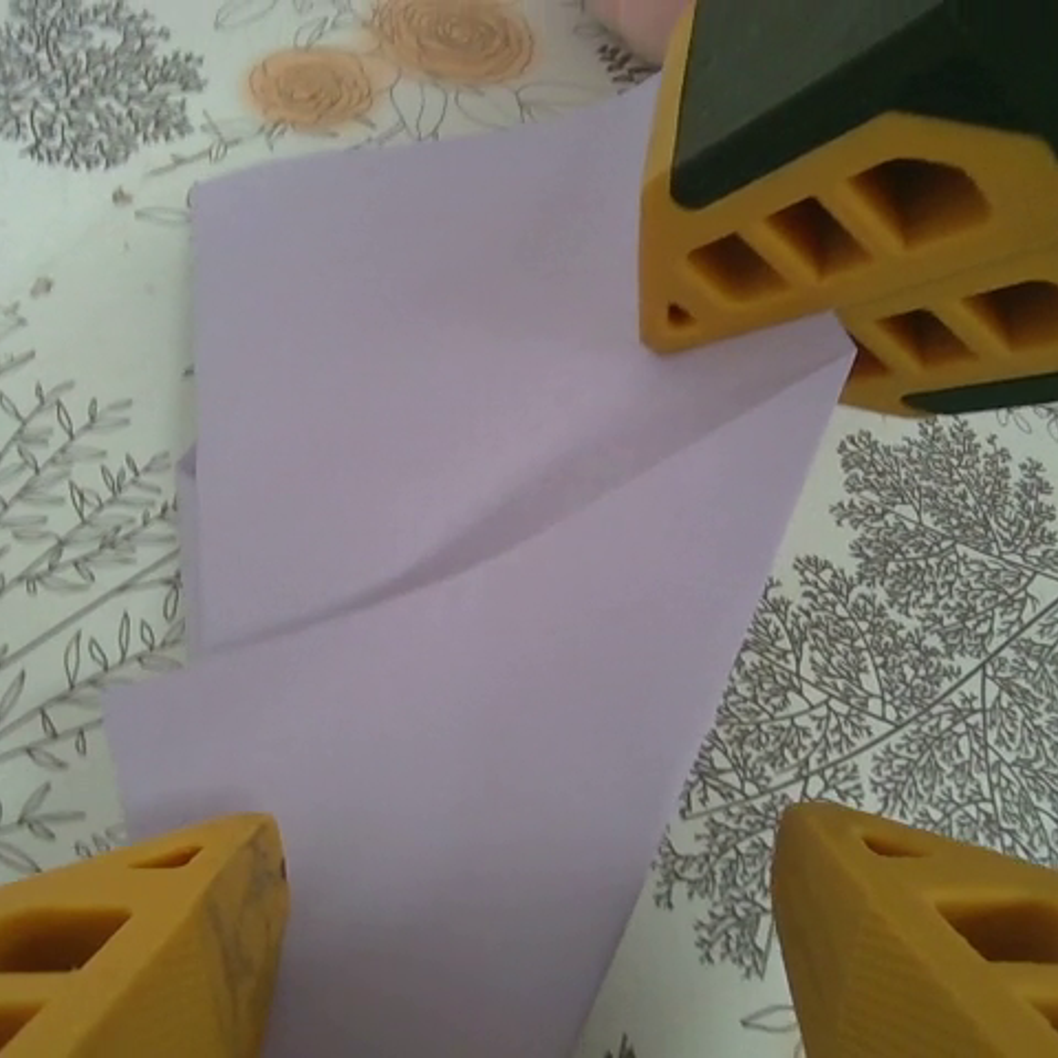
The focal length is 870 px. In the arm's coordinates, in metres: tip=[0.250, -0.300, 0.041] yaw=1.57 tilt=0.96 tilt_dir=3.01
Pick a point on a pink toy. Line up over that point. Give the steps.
Pink toy: at (649, 31)
Where the gripper would land: (487, 890)
Error right in the image ≈ 0.036 m
Error up in the image ≈ 0.184 m
Image right, in the arm's axes = (cos(yaw), sin(yaw)) = (cos(1.57), sin(1.57)) = (0.001, 1.000)
Image up, in the arm's axes = (-sin(yaw), cos(yaw)) = (-1.000, 0.001)
Move = error right * image right + error up * image up = 0.036 * (0.001, 1.000) + 0.184 * (-1.000, 0.001) = (-0.184, 0.036) m
New position = tip + move = (0.250, -0.300) + (-0.184, 0.036) = (0.066, -0.264) m
Distance to move = sqrt((-0.184)^2 + 0.036^2) = 0.187 m
Already lined up (within 0.02 m)? 0.187 >= 0.02, so no
